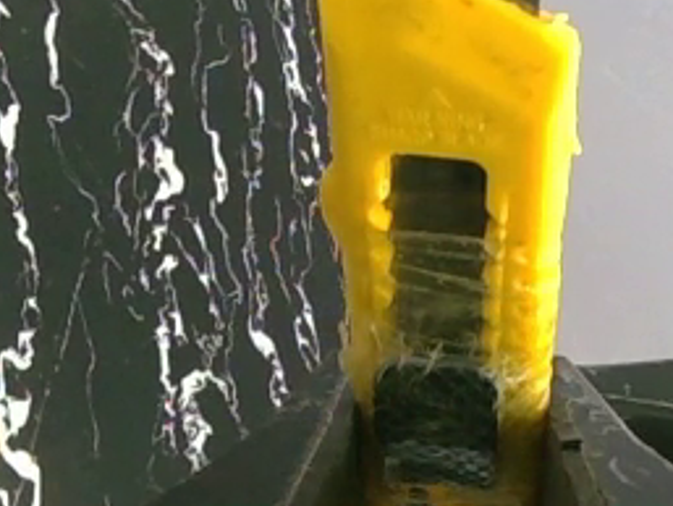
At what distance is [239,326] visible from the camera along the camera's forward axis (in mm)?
723

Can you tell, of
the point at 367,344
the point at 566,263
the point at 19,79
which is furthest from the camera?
the point at 566,263

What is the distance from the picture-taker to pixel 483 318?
107mm

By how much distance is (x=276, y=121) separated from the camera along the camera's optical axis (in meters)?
0.81

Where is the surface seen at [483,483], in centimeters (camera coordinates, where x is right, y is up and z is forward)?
(1.8, -2.8, 12.2)

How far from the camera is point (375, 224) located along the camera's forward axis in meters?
0.10

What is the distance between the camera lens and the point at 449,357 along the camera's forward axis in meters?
0.11

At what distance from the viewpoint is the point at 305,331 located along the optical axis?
0.79 m

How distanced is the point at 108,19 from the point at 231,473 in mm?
615

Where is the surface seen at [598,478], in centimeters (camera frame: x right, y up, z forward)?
(2.4, -2.1, 9.3)

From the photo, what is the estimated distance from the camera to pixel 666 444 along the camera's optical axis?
17.9 centimetres

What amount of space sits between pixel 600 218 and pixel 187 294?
0.38 meters

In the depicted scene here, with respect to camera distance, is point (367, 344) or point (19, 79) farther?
point (19, 79)

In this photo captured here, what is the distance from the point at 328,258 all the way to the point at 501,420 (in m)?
0.72

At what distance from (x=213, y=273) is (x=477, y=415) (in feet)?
1.99

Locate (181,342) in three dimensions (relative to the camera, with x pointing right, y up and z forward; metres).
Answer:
(-0.097, -0.057, 0.673)

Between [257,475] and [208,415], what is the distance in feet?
1.95

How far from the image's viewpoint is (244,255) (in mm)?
744

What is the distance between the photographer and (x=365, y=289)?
10.9cm

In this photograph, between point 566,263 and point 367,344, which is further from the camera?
point 566,263

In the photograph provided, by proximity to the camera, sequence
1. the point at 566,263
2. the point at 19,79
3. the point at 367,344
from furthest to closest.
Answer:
the point at 566,263
the point at 19,79
the point at 367,344

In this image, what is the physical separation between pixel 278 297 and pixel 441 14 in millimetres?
684

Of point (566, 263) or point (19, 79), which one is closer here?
point (19, 79)
